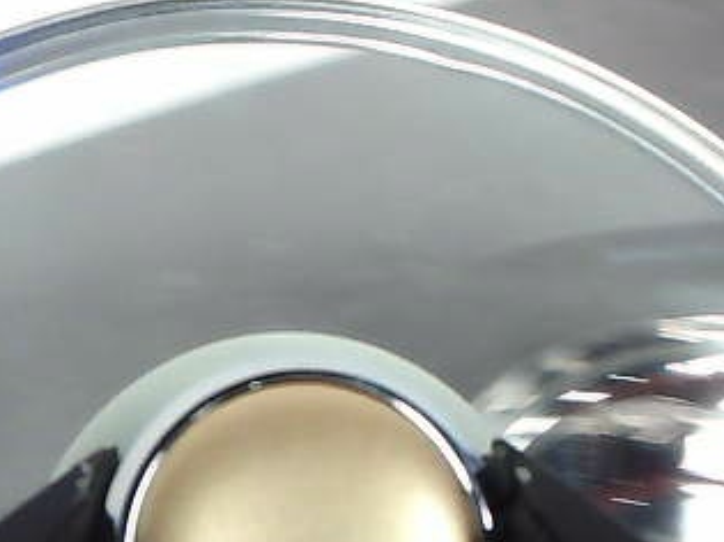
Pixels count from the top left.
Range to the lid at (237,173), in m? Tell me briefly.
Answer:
Somewhere near 0.759 m.
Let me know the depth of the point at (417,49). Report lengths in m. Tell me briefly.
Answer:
The camera is 0.197 m from the point at (417,49).
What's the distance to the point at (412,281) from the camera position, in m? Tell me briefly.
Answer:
That's 0.656 m.
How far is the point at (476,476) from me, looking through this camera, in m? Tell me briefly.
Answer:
0.121 m from the camera.
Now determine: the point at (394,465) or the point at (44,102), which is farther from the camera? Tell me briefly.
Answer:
The point at (44,102), by depth.
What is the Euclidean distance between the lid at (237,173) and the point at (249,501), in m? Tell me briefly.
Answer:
Somewhere around 0.662 m.
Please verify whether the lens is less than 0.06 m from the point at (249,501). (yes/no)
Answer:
No.
